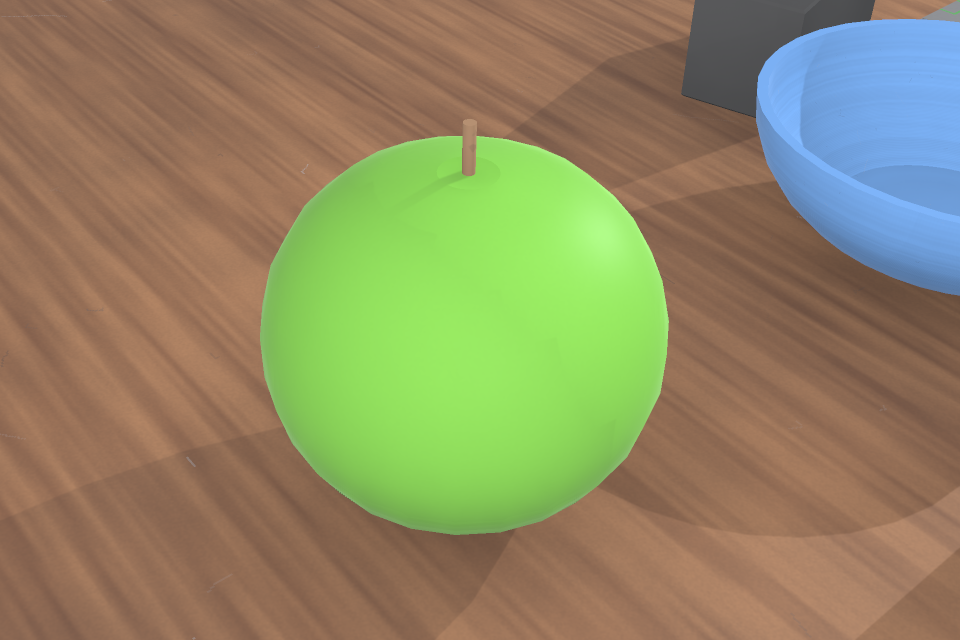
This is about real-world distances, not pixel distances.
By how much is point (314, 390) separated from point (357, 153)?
16.8cm

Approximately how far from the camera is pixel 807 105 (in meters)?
0.348

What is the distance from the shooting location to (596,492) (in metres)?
0.252

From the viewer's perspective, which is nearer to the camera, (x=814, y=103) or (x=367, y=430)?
(x=367, y=430)

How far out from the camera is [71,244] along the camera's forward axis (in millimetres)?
319

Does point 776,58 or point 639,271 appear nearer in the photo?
point 639,271

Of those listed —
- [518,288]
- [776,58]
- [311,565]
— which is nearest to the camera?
[518,288]

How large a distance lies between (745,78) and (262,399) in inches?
7.81

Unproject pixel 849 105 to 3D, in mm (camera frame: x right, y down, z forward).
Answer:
(112, -65, 357)

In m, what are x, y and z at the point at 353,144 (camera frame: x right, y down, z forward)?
(-0.039, -0.055, 0.366)

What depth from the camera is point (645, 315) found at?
21.3cm

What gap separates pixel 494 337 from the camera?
19.6 centimetres

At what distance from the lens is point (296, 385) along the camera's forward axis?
0.689 feet

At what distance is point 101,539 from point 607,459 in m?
0.105

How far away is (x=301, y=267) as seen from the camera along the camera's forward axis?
210 millimetres

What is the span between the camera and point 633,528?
0.245 metres

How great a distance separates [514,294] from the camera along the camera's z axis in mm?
197

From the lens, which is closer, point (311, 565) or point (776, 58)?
point (311, 565)

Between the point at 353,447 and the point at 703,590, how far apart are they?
0.078 m

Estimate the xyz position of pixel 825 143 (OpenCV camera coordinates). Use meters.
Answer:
(0.103, -0.053, 0.350)

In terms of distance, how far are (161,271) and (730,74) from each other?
19.3 cm

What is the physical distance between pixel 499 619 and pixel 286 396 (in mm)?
60

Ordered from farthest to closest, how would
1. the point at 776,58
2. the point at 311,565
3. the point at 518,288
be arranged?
the point at 776,58
the point at 311,565
the point at 518,288
